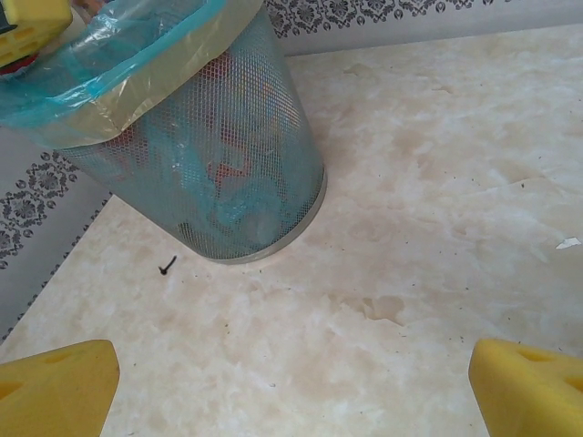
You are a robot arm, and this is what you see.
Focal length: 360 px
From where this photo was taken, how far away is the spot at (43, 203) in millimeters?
605 millimeters.

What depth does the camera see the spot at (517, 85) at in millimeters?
428 millimeters.

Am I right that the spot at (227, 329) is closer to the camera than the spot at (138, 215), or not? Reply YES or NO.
YES.

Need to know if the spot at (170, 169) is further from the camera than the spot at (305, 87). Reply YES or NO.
NO.

